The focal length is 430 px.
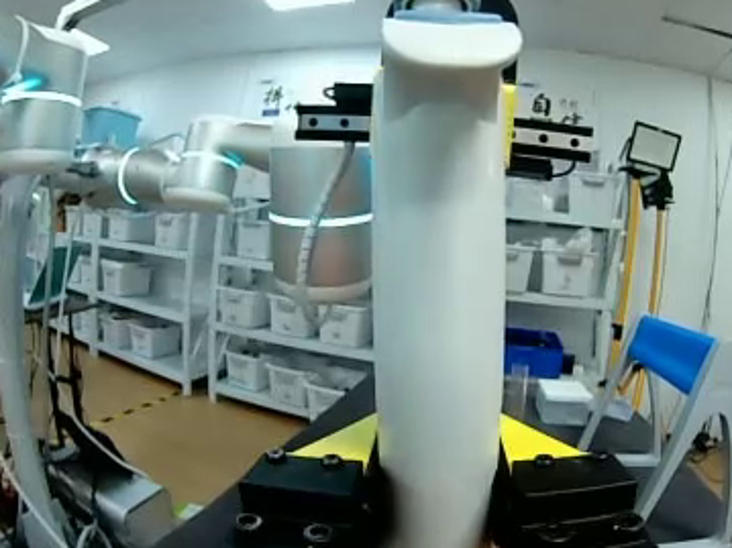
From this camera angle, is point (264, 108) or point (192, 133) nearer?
point (192, 133)

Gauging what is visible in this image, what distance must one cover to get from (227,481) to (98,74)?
4.19 meters

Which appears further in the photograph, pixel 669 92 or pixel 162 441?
pixel 669 92

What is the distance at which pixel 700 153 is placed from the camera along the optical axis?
7.148 feet

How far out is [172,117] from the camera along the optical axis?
3.44m

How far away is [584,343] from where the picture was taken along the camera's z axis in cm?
242.8

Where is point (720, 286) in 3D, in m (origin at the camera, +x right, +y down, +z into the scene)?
(2.331, 0.104, 2.146)

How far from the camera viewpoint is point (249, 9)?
8.223 feet

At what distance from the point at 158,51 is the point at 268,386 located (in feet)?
9.80

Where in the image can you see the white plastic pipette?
(435, 294)

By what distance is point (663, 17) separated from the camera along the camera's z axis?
5.633 feet

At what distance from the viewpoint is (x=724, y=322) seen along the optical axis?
213.3cm

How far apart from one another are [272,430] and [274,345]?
670 mm

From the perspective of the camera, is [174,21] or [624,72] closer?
[624,72]

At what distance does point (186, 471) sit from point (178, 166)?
5.170 ft

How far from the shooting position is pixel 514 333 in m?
2.50

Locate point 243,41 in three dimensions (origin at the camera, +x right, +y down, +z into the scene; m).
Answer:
(-1.058, -1.833, 3.021)

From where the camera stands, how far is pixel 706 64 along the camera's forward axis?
6.521 feet
